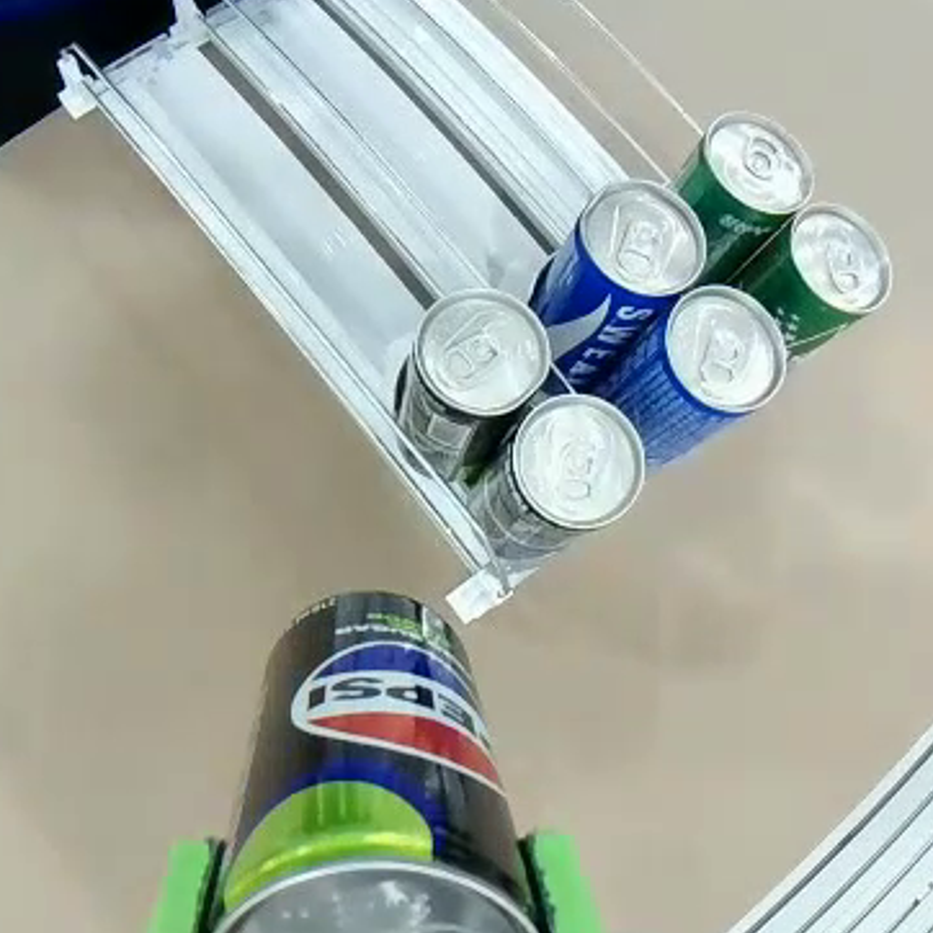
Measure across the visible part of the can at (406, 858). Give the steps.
Physical size ≈ 4.3 cm
Edge pixels: (236, 823), (529, 884)
Size in the image = √((529 − 236)² + (884 − 823)²) = 299 px
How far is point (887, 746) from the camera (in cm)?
46.9
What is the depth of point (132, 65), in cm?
46.8
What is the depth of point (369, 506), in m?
0.461
